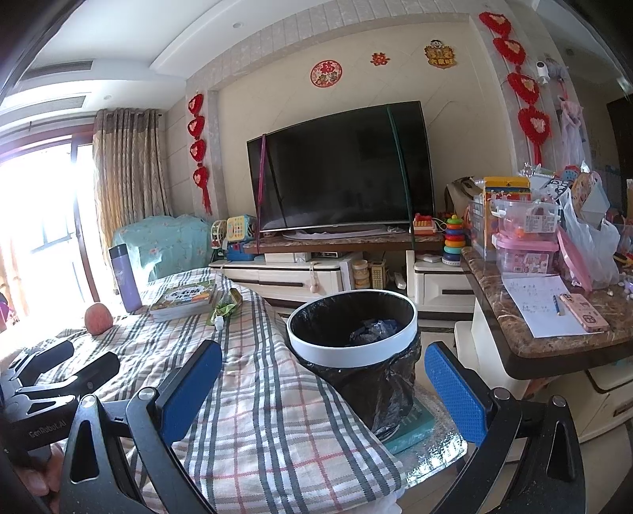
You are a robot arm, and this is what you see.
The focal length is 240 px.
How much distance separates the camera from the spot at <143, 311> (centimetres)? -> 50.1 centimetres
Guess how far the spot at <151, 344> is from the lens. (in centimetres) -> 34.8 centimetres
please estimate depth for the spot at <303, 81>
(in centimetres) -> 139.2 centimetres
I'd like the distance from the camera to the spot at <177, 147>. (in centimetres) -> 201.7 centimetres
Which is at less depth: the spot at <527, 269> or the spot at <347, 280>? -> The spot at <527, 269>
Could you estimate how far the spot at <401, 83> is from the camera (centimetres)? -> 118.6 centimetres
Please compute the straight-line distance between the spot at <151, 344> and the spot at <177, 147>. (in centimetres) -> 253.7 centimetres
